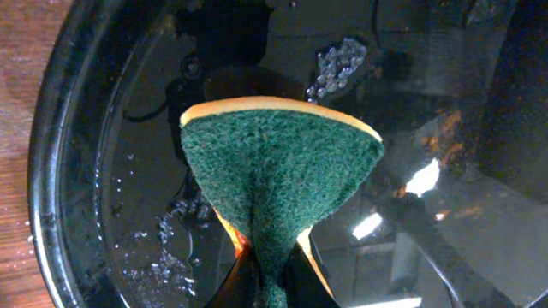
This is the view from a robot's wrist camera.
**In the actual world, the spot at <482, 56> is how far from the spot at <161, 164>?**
Somewhere around 15 centimetres.

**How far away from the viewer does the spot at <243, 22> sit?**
Roughly 11 centimetres from the viewpoint.

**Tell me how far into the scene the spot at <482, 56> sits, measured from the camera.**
Depth: 12 centimetres.

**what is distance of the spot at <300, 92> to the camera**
12 centimetres or so.

